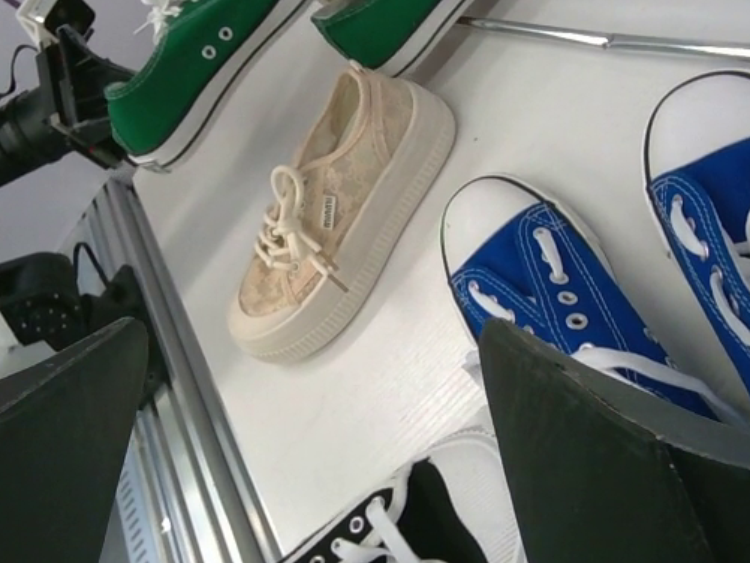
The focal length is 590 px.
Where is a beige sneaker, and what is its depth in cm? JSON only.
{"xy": [375, 151], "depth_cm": 41.2}
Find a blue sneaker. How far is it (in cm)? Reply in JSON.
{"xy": [723, 154], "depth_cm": 27.0}
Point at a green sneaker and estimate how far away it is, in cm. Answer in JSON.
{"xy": [214, 17], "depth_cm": 38.8}
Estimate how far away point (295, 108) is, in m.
0.604
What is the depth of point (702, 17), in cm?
34.3
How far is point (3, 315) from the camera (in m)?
0.548
